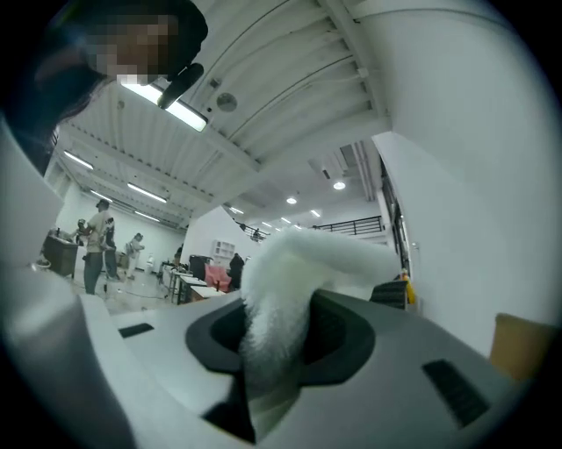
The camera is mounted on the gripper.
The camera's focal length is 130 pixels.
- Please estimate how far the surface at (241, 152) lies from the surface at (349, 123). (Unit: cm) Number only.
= 155.7
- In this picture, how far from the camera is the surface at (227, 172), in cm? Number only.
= 238.3
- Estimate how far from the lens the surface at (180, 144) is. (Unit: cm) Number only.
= 168.2
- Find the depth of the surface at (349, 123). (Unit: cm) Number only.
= 121.6
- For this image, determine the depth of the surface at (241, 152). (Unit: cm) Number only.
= 188.1
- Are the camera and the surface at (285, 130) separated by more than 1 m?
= Yes.
